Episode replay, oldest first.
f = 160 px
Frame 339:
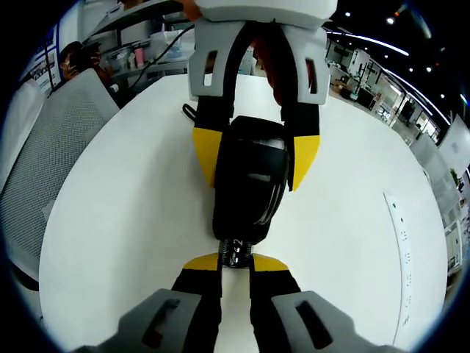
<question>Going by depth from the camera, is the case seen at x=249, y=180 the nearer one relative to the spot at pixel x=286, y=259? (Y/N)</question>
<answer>Y</answer>
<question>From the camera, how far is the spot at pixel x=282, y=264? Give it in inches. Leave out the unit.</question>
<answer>3.4</answer>
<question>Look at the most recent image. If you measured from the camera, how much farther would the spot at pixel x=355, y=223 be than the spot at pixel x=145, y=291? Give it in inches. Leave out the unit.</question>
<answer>2.4</answer>
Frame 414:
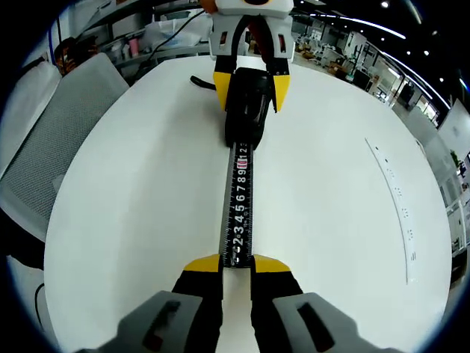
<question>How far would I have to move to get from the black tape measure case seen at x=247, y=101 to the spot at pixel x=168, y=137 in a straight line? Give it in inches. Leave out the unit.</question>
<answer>4.7</answer>
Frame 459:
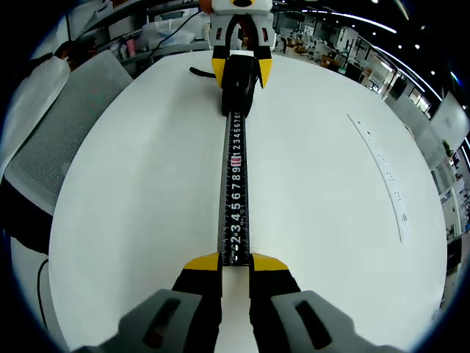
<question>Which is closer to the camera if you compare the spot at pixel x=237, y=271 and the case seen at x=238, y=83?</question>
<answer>spot at pixel x=237, y=271</answer>
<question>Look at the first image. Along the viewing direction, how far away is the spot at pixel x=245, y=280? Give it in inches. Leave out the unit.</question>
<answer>4.6</answer>
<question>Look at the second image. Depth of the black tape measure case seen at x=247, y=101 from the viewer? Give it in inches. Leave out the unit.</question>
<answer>5.9</answer>
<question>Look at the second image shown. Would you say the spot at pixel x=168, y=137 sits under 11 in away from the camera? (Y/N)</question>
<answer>Y</answer>
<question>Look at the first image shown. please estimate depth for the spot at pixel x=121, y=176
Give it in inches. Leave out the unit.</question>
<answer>6.4</answer>
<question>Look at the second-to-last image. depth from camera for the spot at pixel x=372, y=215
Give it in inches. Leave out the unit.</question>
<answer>6.0</answer>
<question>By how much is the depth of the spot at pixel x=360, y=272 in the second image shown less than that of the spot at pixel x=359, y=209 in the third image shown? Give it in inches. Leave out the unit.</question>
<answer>1.9</answer>
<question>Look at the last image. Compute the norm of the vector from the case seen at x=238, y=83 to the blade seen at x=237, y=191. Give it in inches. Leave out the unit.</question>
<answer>5.5</answer>
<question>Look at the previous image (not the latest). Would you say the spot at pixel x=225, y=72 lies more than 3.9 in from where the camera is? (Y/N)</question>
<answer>Y</answer>
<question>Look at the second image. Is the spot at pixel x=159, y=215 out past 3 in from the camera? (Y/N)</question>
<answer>Y</answer>
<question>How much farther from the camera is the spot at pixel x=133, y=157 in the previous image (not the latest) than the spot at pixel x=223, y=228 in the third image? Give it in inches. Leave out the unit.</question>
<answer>2.2</answer>
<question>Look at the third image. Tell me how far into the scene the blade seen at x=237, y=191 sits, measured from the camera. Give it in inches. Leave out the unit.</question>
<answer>5.6</answer>
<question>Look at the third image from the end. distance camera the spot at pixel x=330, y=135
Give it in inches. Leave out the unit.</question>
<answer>10.5</answer>
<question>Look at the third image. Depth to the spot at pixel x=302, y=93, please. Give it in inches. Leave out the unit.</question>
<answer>11.5</answer>
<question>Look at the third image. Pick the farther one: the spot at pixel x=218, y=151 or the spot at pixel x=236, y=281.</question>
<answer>spot at pixel x=218, y=151</answer>
